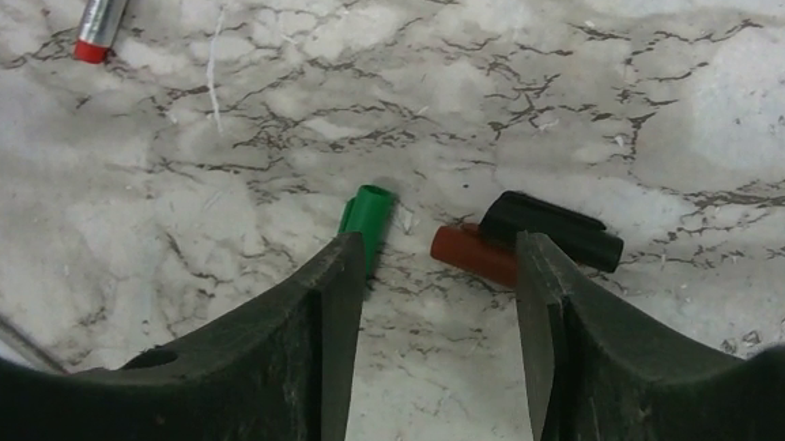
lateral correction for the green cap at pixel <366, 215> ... Left
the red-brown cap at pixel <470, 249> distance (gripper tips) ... 3 cm
